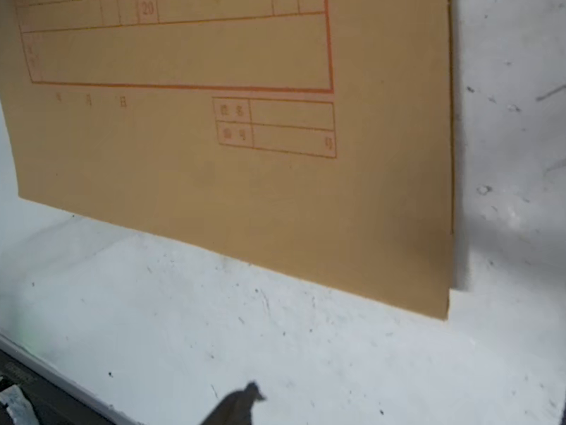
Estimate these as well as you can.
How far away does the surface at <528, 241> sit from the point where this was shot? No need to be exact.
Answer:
Close to 105 mm.
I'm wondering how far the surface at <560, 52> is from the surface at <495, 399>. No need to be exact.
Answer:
Best guess: 90 mm.
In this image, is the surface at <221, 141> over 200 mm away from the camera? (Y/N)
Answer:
N
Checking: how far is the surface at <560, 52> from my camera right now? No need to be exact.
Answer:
86 mm.
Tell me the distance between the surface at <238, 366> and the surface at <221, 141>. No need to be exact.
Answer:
About 88 mm.
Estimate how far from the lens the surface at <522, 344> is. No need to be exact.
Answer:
Estimated at 116 mm.
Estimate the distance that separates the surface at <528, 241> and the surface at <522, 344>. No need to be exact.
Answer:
About 28 mm.
